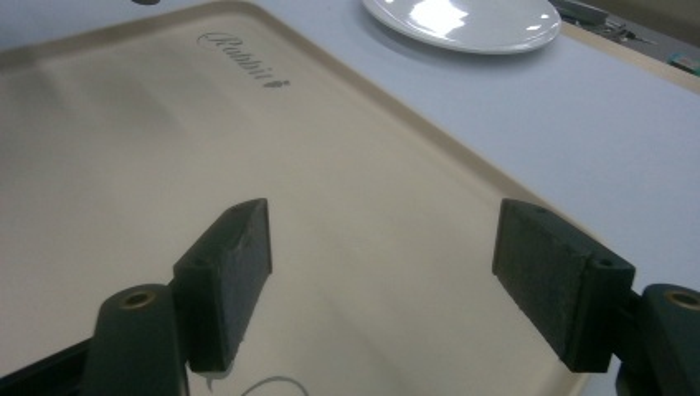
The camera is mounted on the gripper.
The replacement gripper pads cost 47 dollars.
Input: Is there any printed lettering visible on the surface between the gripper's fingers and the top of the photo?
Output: Yes, there is printed lettering on that surface.
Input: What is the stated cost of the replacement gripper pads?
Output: 47 dollars
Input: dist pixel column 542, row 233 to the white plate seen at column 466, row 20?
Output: about 345 millimeters
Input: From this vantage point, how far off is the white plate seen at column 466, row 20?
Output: about 362 millimeters
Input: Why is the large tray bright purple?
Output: The tray is beige, not purple.
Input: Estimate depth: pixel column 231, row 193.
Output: about 201 millimeters
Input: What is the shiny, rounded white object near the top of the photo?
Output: It is a white plate.
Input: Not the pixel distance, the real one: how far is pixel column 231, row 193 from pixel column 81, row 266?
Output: about 77 millimeters
